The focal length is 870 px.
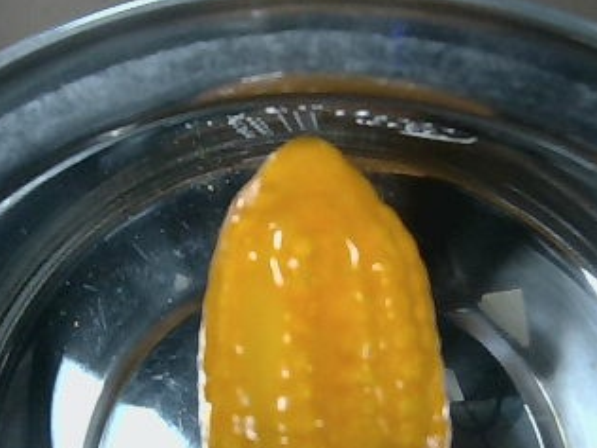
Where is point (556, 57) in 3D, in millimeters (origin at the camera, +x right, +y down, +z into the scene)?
(44, -28, 152)

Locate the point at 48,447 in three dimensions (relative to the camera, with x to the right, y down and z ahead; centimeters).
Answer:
(-6.8, 6.1, 23.4)

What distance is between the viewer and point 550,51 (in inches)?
5.98

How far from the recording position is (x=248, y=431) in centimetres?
13.5

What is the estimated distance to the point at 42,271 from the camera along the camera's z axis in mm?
208

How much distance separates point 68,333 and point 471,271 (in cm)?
10.9

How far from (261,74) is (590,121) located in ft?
0.194

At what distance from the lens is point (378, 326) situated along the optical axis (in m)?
0.140

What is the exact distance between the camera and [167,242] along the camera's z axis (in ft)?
0.715

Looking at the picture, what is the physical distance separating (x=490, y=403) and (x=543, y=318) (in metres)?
0.030

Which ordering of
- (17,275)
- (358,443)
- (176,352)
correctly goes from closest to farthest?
(358,443)
(17,275)
(176,352)

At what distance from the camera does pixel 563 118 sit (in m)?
0.158

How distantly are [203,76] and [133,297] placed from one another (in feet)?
0.282

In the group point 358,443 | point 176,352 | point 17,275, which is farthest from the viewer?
point 176,352

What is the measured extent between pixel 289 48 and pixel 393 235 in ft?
0.125

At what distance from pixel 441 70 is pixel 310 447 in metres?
0.069

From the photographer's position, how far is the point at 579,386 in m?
0.235

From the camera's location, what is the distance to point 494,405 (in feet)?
0.808

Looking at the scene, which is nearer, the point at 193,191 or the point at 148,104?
the point at 148,104

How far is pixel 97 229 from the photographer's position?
0.209m

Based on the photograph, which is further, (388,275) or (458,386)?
(458,386)

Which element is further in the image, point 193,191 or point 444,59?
point 193,191

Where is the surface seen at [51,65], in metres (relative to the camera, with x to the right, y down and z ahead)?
(-0.044, -0.028, 0.153)
